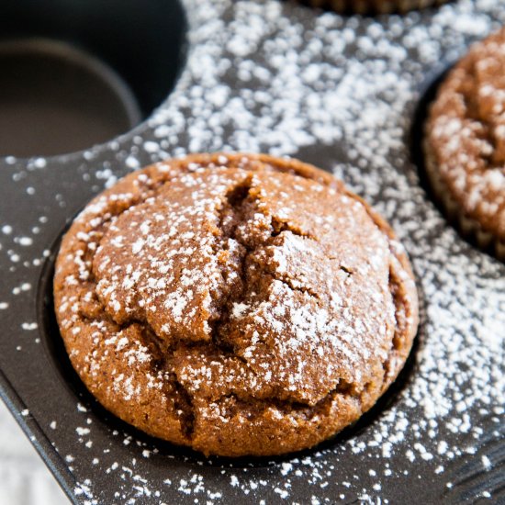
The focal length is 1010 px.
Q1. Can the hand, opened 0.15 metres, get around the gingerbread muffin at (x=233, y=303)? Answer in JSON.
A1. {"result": true}

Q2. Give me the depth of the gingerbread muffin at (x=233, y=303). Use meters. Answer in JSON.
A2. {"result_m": 0.19}

